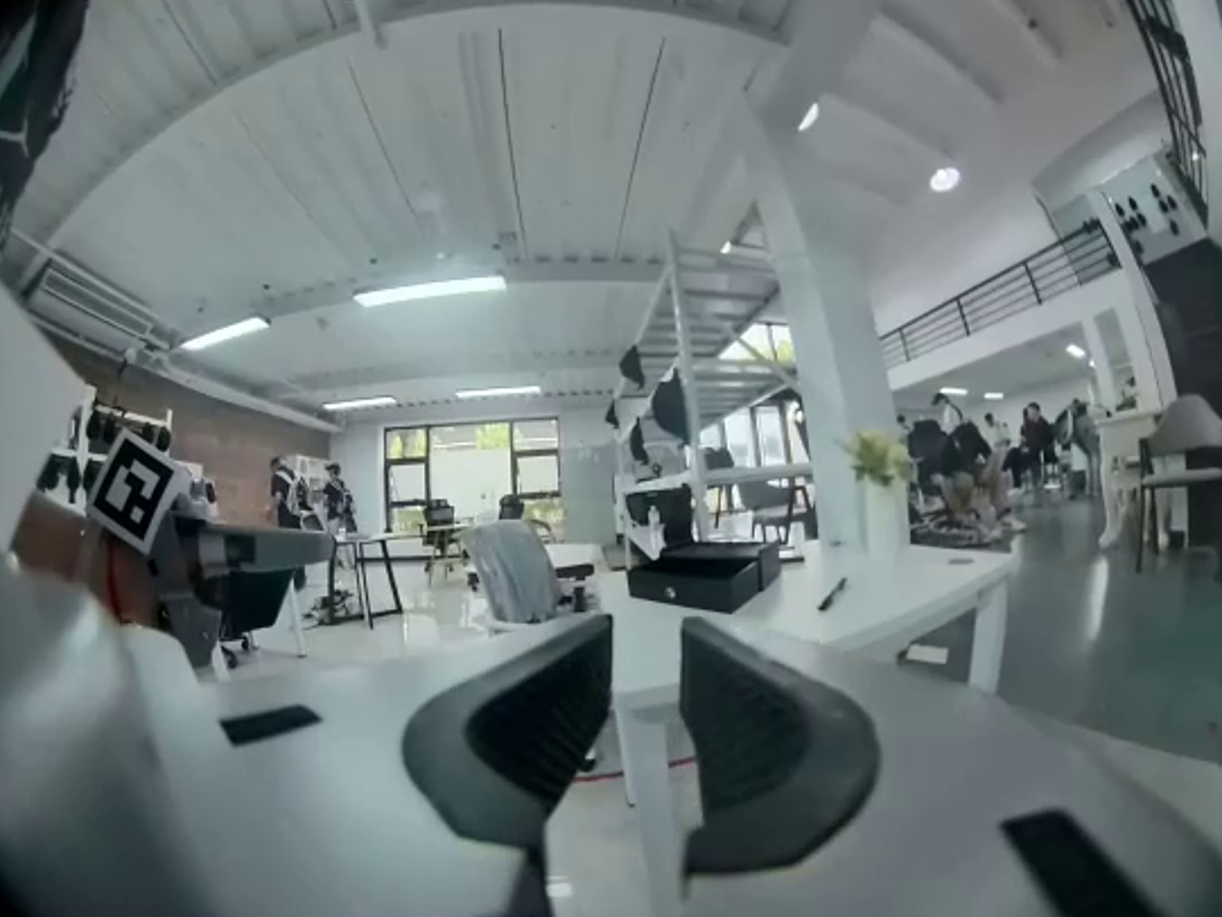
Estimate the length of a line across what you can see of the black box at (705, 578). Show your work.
Real size ≈ 29.2 cm
Edges: (629, 578), (773, 578)
Size in the image = 773 - 629 = 144 px
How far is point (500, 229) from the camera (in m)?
2.128
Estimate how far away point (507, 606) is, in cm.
114.6
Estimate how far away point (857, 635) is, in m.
0.382
